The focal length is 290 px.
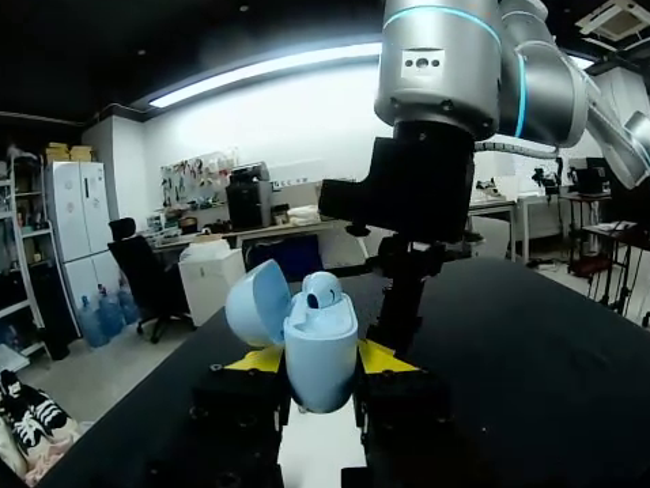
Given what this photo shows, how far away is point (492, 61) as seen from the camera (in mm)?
141

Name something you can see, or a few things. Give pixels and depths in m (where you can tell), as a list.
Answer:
- pale blue earbud case [320, 348]: 0.080 m
- lid [256, 302]
- seated earbud [322, 290]: 0.106 m

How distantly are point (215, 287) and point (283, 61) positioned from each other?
2.304 meters

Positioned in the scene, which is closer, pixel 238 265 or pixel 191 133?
pixel 238 265

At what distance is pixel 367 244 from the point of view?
313.7 cm

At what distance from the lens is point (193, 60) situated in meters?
2.589

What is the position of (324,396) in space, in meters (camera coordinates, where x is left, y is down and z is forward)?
(0.000, 0.052, 0.088)

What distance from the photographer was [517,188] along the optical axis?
2.299 meters

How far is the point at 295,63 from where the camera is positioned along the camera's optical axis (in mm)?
2588

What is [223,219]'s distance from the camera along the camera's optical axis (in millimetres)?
3270

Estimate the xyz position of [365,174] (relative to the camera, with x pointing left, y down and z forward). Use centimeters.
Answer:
(-42.9, -74.0, 298.8)

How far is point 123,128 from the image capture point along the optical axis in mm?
2895

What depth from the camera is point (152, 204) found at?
341.9 cm

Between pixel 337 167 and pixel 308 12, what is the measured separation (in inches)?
72.50

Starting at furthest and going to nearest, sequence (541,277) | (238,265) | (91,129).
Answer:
1. (91,129)
2. (238,265)
3. (541,277)

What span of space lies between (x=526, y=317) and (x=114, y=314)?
3.118 m

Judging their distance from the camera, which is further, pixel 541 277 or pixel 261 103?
pixel 261 103

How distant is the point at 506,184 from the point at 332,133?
1.896 metres
